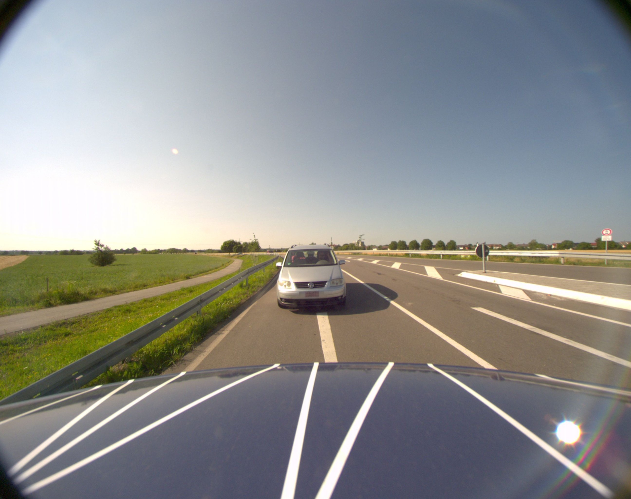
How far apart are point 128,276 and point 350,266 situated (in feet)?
73.9

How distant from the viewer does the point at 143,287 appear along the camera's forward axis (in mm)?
17238

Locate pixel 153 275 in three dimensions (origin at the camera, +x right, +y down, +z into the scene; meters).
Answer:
(-18.03, 2.55, 24.52)

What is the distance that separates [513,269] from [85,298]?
2316 cm

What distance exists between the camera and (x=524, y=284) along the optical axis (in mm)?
7526

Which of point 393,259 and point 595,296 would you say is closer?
point 595,296

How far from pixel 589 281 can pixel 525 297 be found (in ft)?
15.2

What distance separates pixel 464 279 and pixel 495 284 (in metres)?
1.52

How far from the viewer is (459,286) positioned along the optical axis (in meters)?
8.24

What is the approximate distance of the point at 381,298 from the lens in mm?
6860

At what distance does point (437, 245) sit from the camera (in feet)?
137

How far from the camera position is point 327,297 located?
16.7 feet

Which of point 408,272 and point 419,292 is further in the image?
point 408,272

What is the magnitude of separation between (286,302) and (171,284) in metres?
18.8

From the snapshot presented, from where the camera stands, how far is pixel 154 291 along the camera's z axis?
15.1 metres

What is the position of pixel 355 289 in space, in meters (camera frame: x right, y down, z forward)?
(1.47, 1.42, 8.51)

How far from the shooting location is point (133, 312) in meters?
8.78

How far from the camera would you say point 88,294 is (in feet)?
39.5

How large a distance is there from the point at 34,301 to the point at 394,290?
16481 millimetres

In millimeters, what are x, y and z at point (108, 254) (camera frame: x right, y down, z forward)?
(-51836, 711, 55100)

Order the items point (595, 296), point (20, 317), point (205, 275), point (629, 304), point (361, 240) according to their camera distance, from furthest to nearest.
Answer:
point (361, 240)
point (205, 275)
point (20, 317)
point (595, 296)
point (629, 304)

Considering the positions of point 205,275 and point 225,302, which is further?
point 205,275

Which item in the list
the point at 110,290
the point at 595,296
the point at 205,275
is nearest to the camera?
the point at 595,296
